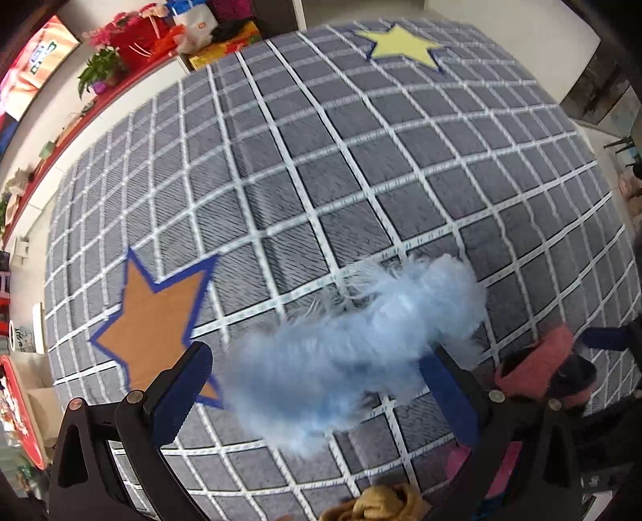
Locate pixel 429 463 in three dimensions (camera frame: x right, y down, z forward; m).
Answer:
(0.083, 0.138, 0.125)

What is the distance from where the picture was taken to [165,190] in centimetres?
18.2

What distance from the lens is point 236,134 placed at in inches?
7.17

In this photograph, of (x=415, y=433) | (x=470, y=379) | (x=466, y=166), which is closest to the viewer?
(x=470, y=379)

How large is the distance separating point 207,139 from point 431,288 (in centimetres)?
21.5

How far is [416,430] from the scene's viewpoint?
132 millimetres

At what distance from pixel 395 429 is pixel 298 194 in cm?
17.5

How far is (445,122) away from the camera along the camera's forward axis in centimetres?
16.3

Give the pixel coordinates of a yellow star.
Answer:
(401, 46)

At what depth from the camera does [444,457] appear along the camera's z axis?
0.408 ft

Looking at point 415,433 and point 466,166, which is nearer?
point 415,433

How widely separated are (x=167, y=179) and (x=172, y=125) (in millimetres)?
77

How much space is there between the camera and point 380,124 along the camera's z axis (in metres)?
0.169

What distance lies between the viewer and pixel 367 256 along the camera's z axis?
0.154m

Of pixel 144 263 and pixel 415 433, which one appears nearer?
pixel 415 433

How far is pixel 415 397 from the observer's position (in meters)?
0.134

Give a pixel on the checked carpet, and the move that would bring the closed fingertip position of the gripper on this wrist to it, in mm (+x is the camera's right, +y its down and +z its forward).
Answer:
(361, 160), offset (34, -117, 34)

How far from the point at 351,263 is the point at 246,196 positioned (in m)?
0.090

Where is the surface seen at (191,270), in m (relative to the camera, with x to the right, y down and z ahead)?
(-0.092, -0.002, 0.166)

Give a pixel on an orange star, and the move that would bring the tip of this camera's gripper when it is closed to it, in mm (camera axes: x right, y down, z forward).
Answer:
(157, 325), offset (-125, 6, 33)
